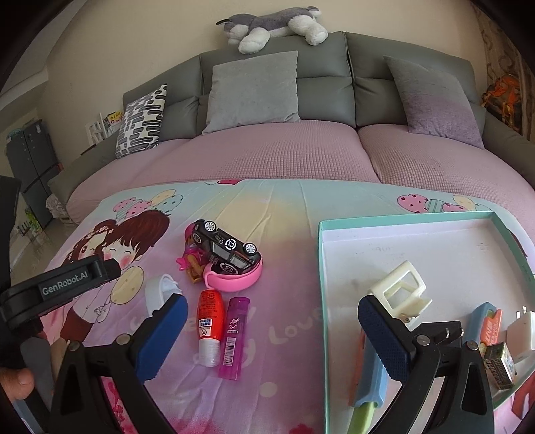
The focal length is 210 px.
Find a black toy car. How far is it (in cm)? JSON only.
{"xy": [231, 256], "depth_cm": 18.4}
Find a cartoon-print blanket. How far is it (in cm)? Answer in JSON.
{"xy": [138, 226], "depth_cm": 31.3}
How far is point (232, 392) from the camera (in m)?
0.130
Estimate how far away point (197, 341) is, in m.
0.168
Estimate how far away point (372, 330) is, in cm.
8.6
